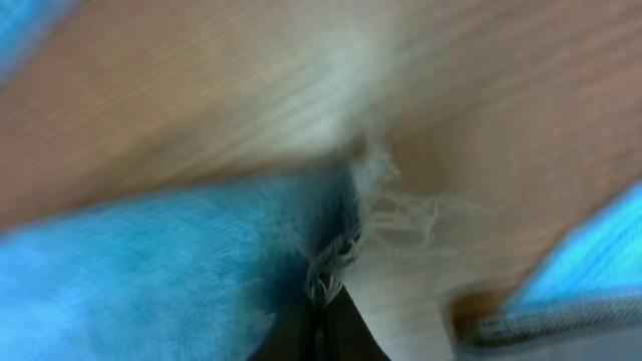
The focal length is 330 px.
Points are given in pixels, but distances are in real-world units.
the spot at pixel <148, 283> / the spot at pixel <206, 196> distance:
71 mm.
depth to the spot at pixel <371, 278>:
178 mm.
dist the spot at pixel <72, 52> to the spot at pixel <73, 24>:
15 mm.
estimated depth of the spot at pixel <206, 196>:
181 mm.
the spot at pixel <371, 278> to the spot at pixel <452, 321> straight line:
50 mm.
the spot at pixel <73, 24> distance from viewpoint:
174 mm.
